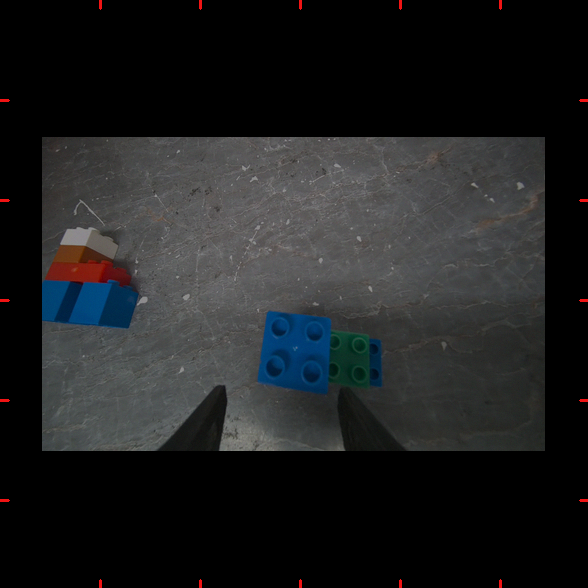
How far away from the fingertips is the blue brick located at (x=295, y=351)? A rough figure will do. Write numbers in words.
three centimetres

